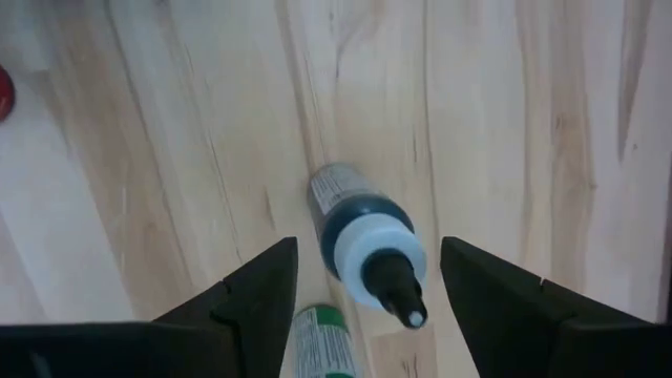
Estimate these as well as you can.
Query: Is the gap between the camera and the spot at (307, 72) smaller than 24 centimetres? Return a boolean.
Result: True
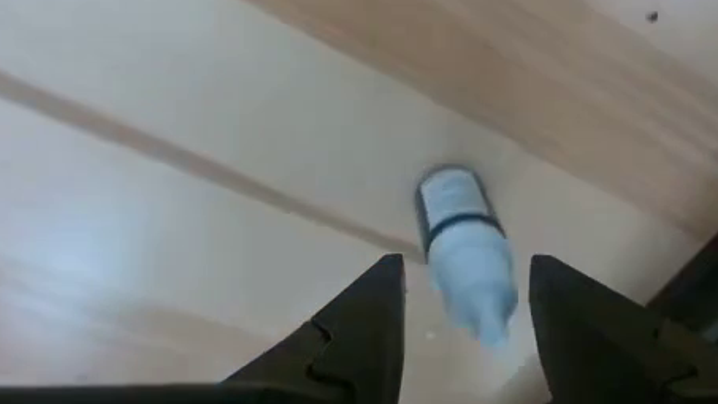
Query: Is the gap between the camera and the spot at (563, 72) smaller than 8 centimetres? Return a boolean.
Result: False
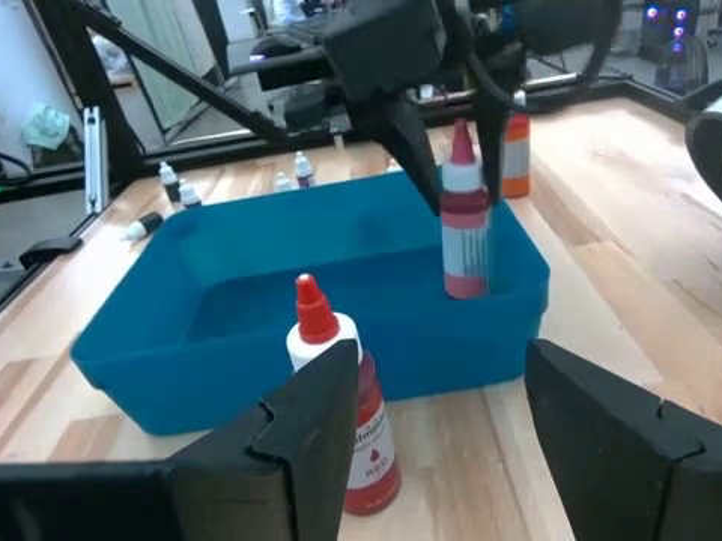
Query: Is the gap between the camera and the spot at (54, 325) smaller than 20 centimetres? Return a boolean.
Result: False
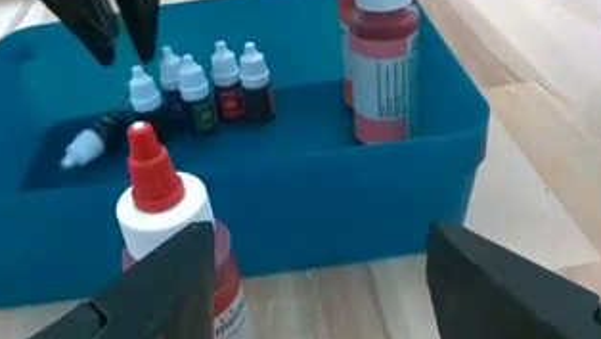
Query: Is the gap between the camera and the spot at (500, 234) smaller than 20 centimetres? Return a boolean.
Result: False
